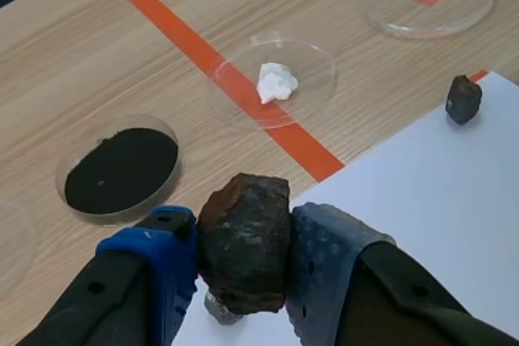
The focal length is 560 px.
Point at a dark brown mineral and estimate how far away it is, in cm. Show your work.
Position in the image: (245, 248)
Edges: (244, 173), (244, 315)
Span in the image = 315 − 173 = 142 px
True span ≈ 3.7 cm
Distance = focal length × true span / span in the image = 560 × 3.7 / 142 = 14.6 cm
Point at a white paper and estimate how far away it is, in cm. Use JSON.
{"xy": [472, 251], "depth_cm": 29.0}
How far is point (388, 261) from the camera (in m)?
0.110
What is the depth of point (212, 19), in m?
0.459
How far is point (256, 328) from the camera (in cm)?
29.6
